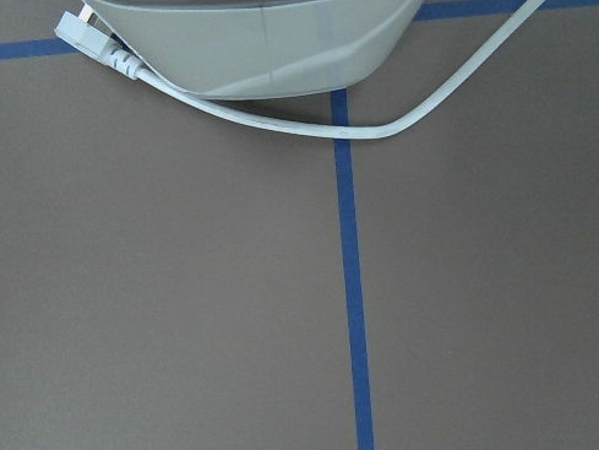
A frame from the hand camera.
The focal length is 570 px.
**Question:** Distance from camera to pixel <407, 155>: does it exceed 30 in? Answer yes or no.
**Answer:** no

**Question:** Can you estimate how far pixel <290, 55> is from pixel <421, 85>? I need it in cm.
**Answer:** about 13.6 cm

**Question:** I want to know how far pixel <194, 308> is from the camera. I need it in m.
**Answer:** about 0.347 m

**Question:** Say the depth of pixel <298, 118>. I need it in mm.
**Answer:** about 343 mm

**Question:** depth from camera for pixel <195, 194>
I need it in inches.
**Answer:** about 13.6 in

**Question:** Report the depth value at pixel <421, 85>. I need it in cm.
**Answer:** about 34.4 cm

